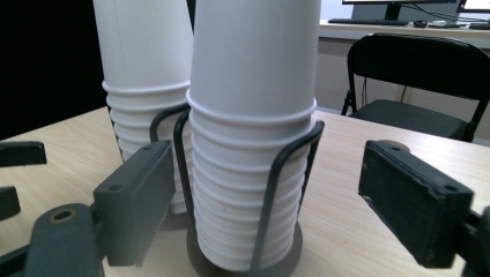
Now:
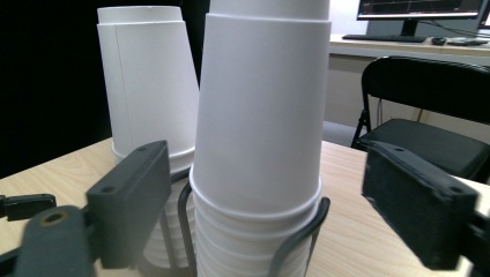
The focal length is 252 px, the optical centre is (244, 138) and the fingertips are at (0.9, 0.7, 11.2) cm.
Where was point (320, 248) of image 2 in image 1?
[311, 195]
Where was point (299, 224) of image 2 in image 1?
[295, 134]
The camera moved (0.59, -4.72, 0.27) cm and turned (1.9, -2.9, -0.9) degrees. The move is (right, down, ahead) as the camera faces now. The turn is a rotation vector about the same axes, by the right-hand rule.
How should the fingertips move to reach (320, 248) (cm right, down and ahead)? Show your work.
Match in image 1: (311, 195)
Lens distortion: small
With the camera's turn undone = (311, 195) rotated by (-1.9, 2.9, 0.9) degrees = (324, 206)
Parallax in y = 206 - 248 = -42 px
Pixels from centre = 206 - 138 = 68 px
Depth = (focal length · move down - pixels from centre · move ahead) / parallax = (252 · (-4.72) - 68 · 0.27) / (-42) = (-1189.44 - 18.36) / (-42) = -1207.8 / (-42) = 28.8 cm
Right of the camera ≈ 8.8 cm
Down from the camera ≈ 12.7 cm
From the fingertips = (right, down, depth) - fingertips = (8.8, 12.7, 28.8) - (0.9, 0.7, 11.2) = (7.9, 12.0, 17.6) cm
Would closing now pinch that exact spot? no
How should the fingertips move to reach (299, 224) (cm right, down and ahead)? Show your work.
Match in image 1: (295, 134)
Lens distortion: small
With the camera's turn undone = (295, 134) rotated by (-1.9, 2.9, 0.9) degrees = (308, 143)
Parallax in y = 143 - 224 = -81 px
Pixels from centre = 143 - 138 = 5 px
Depth = (focal length · move down - pixels from centre · move ahead) / parallax = (252 · (-4.72) - 5 · 0.27) / (-81) = (-1189.44 - 1.35) / (-81) = -1190.79 / (-81) = 14.7 cm
Right of the camera = (x - centre x) · depth / focal length = (299 - 244) · 14.7 / 252 = 3.2 cm
Down from the camera = (y - centre y) · depth / focal length = (224 - 138) · 14.7 / 252 = 5.0 cm
From the fingertips = (right, down, depth) - fingertips = (3.2, 5.0, 14.7) - (0.9, 0.7, 11.2) = (2.3, 4.3, 3.5) cm
Would closing now pinch that exact spot? no
